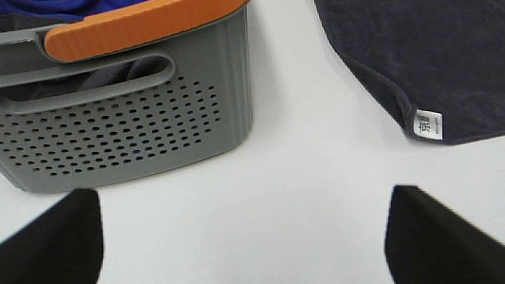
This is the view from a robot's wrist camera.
For the fingertips, which is closer: the grey perforated basket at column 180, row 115 or the tag? Reply in plain English. Closer one's the grey perforated basket.
